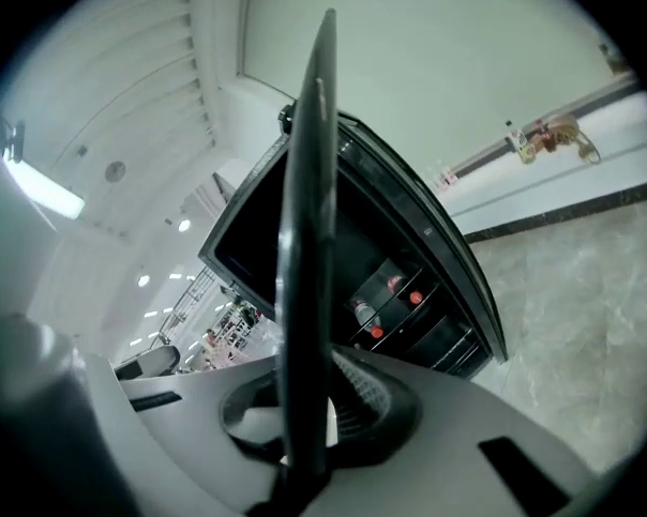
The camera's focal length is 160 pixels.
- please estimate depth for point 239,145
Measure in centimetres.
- I'd estimate 198.4 centimetres.
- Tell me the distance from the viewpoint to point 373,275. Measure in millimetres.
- About 623 millimetres from the camera.
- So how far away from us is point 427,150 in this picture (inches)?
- I'd estimate 37.4 inches.
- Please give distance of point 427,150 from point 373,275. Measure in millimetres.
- approx 1086 millimetres
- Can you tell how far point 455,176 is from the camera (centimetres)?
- Estimated at 94.6 centimetres.
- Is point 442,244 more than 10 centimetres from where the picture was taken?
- Yep.
